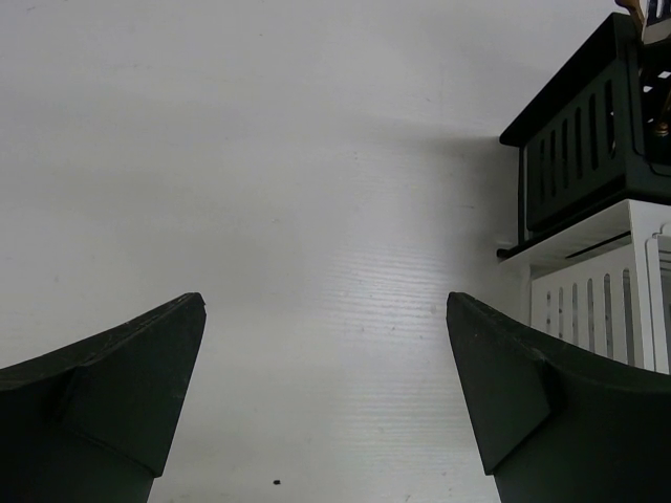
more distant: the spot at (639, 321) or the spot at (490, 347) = The spot at (639, 321).
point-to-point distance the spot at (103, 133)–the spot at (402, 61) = 249 millimeters.
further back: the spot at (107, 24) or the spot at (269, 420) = The spot at (107, 24).
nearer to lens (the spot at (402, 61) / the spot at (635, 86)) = The spot at (635, 86).
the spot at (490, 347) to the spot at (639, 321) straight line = 115 millimeters.
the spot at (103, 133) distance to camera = 306 millimeters.
